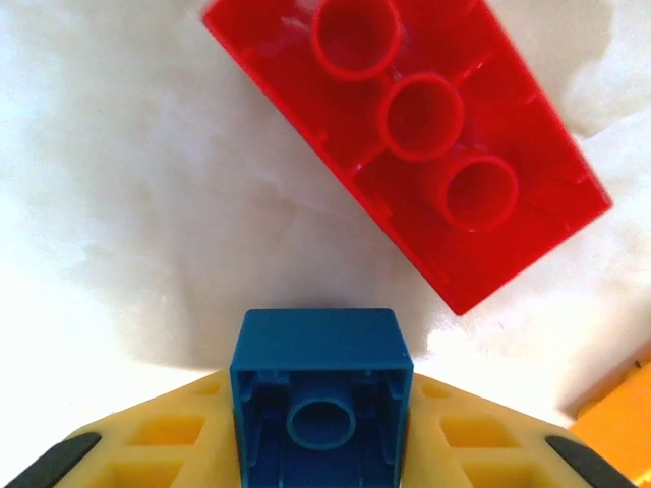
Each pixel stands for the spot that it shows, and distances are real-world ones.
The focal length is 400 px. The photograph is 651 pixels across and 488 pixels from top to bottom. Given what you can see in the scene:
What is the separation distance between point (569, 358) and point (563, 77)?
0.07 meters

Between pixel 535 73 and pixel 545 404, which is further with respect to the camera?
pixel 545 404

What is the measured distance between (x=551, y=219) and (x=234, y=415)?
65 millimetres

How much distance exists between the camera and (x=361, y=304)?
9.7 centimetres

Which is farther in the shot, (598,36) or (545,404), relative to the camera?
(545,404)

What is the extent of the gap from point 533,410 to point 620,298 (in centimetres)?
3.7

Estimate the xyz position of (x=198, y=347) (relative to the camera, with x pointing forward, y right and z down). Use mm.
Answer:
(100, -30, 25)

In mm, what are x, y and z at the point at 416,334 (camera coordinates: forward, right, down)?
(100, 24, 22)

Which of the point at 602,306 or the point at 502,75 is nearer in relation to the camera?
the point at 502,75

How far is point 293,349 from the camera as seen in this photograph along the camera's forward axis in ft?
0.26

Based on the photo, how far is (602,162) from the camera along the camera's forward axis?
86 millimetres

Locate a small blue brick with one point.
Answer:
(320, 402)

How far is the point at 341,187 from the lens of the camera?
0.09m

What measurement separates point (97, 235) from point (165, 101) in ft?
0.11

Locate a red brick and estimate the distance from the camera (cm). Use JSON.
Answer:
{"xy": [407, 132], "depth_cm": 6.4}

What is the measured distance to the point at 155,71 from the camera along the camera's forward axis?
78 millimetres

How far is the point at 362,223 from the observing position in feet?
0.29

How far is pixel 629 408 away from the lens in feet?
0.32

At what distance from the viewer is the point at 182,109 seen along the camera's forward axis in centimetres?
8.1
